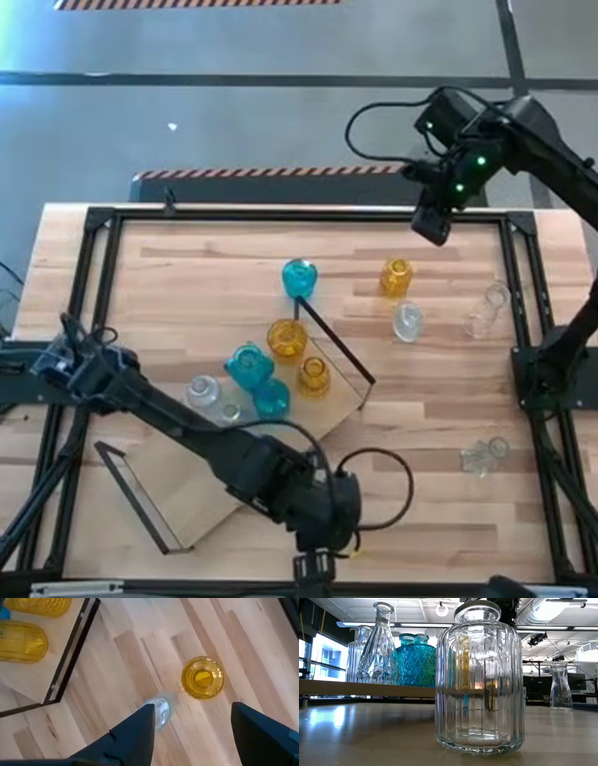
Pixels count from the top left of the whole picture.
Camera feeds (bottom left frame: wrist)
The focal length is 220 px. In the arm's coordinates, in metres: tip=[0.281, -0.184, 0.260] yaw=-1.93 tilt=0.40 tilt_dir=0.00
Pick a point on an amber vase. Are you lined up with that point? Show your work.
Amber vase: pixel (202, 679)
Going straight down, the gripper lands at: (201, 690)
Gap right in the picture ~ 0.001 m
Gap up in the picture ~ 0.013 m
Picture right, in the arm's axes = (cos(yaw), sin(yaw)) = (cos(-1.93), sin(-1.93)) = (-0.352, -0.936)
Picture up, in the arm's axes = (-sin(yaw), cos(yaw)) = (0.936, -0.352)
Move = gap right * picture right + gap up * picture up = 0.001 * (-0.352, -0.936) + 0.013 * (0.936, -0.352) = (0.012, -0.006) m
New position = tip + move = (0.281, -0.184) + (0.012, -0.006) = (0.293, -0.190) m
Distance to move = sqrt(0.012**2 + (-0.006)**2) = 0.013 m
Lined up (within 0.02 m)? 0.013 < 0.02, so yes
